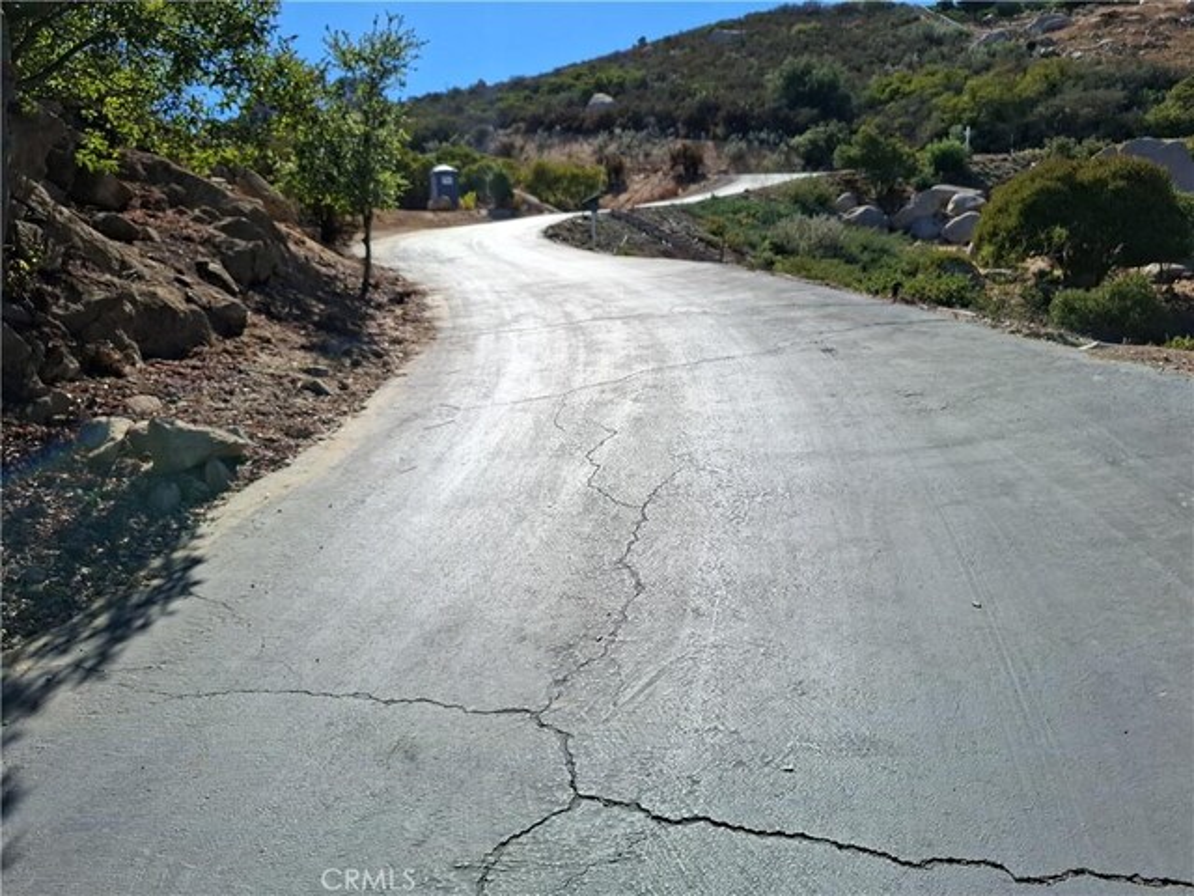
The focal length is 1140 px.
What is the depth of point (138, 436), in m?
7.680
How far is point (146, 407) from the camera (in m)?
8.922
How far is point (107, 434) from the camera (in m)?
7.777
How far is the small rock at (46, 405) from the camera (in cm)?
811.7
